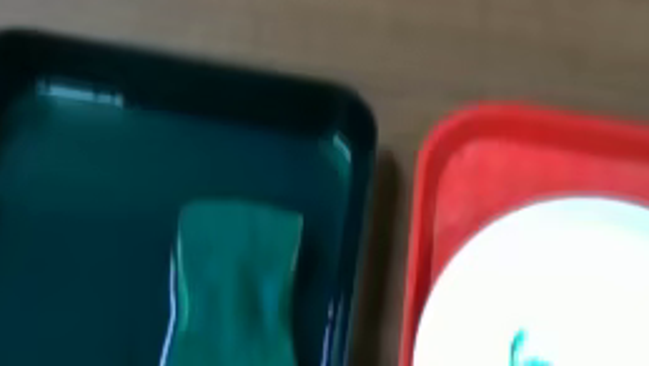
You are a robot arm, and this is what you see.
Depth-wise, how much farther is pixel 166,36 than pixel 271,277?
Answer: 8.6 centimeters.
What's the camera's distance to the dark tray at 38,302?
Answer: 36.6 centimeters.
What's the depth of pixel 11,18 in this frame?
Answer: 43.5 centimeters.
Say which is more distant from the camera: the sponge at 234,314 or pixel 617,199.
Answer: Pixel 617,199.
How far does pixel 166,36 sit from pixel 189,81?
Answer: 5.6 centimeters.
